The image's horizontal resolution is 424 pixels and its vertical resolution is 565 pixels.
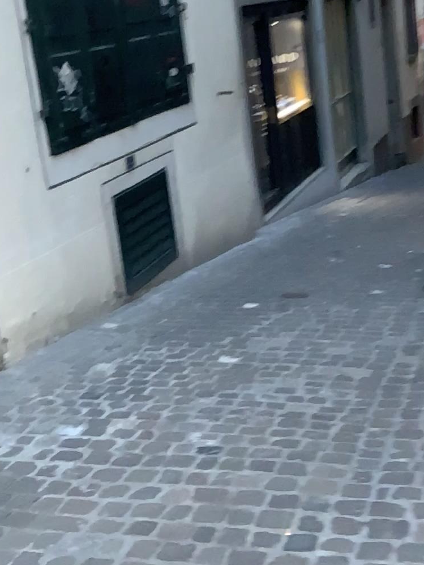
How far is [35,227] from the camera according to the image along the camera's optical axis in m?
4.44

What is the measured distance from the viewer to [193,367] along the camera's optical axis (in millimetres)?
3974

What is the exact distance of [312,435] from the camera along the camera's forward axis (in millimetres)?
3157

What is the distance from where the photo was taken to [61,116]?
465 centimetres

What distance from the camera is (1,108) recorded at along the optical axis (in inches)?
164

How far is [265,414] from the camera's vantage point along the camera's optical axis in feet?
11.1

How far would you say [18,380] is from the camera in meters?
3.95

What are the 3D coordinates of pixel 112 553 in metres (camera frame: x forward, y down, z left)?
(2.45, 0.73, 0.27)

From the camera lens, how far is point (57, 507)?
9.00ft

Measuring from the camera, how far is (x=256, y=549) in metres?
2.42

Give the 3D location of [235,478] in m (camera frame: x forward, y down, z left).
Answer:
(2.86, 0.61, -0.07)

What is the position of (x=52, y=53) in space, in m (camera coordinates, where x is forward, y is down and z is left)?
(4.56, -1.17, 0.81)
